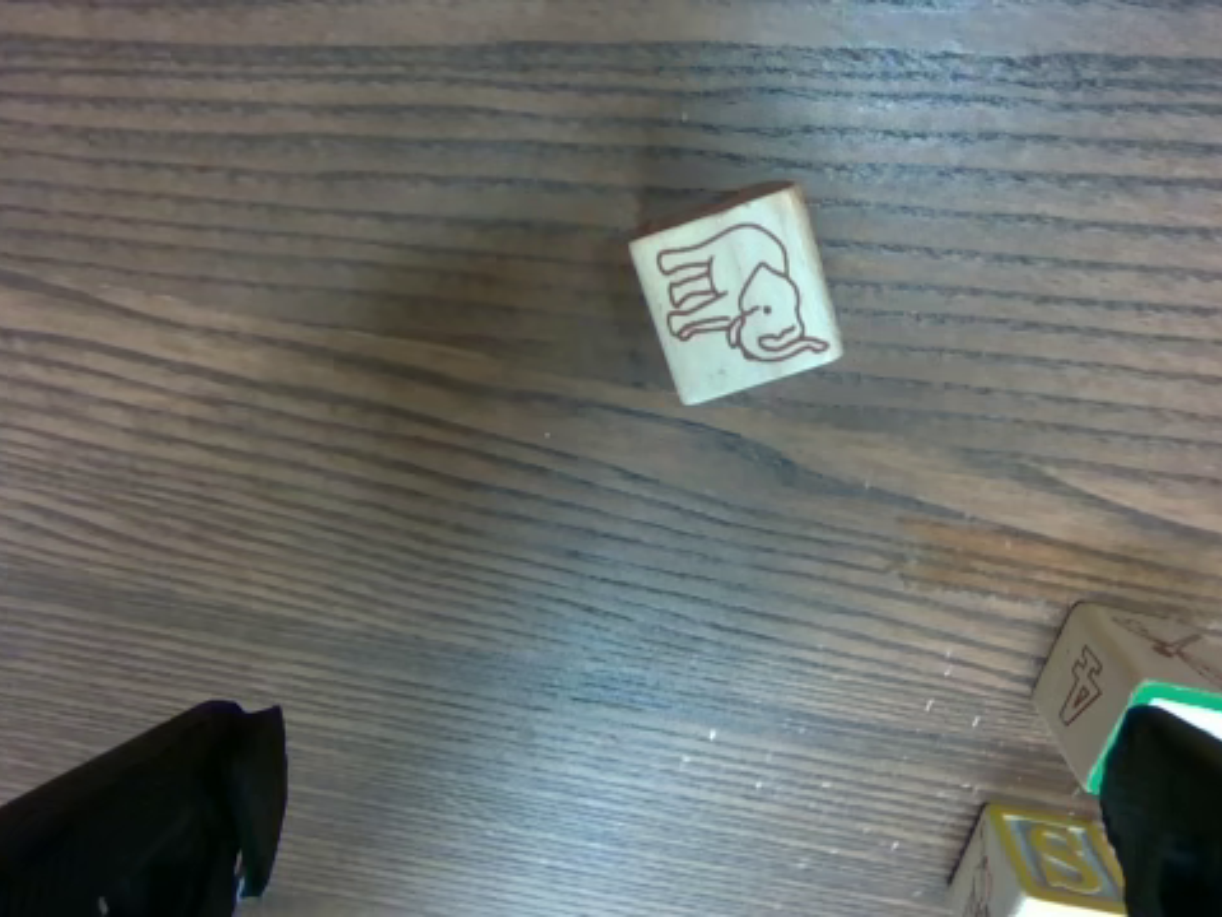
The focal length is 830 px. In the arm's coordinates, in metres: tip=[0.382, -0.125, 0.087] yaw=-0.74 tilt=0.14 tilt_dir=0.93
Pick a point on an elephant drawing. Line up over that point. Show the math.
Elephant drawing: pixel (737, 296)
Spot straight below the gripper: (665, 480)
Gap right in the picture: about 0.011 m
Gap up in the picture: about 0.044 m
Picture right, in the arm's axes = (cos(yaw), sin(yaw)) = (cos(-0.74), sin(-0.74)) = (0.738, -0.674)
Picture up, in the arm's axes = (-sin(yaw), cos(yaw)) = (0.674, 0.738)
Move = gap right * picture right + gap up * picture up = 0.011 * (0.738, -0.674) + 0.044 * (0.674, 0.738) = (0.038, 0.025) m
Goal = tip + move = (0.382, -0.125) + (0.038, 0.025) = (0.420, -0.100) m
Distance to move = sqrt(0.038^2 + 0.025^2) = 0.045 m
Lined up before the move (within 0.02 m)? 0.045 >= 0.02, so no
